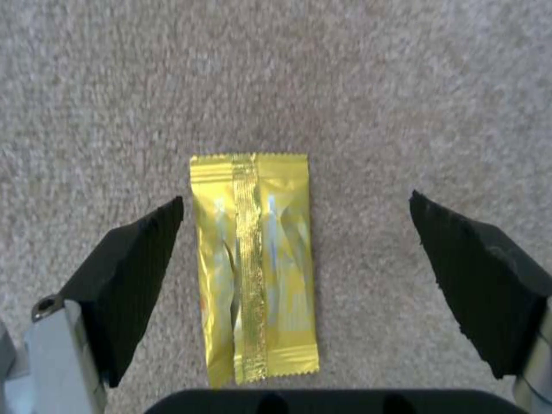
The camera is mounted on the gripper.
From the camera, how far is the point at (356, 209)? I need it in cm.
15.5 centimetres
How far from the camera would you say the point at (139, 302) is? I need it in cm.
9.0 centimetres
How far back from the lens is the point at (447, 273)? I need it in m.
0.098 metres
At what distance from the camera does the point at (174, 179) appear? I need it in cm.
14.5 centimetres
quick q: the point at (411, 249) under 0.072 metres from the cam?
No
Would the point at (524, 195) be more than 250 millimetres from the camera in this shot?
No
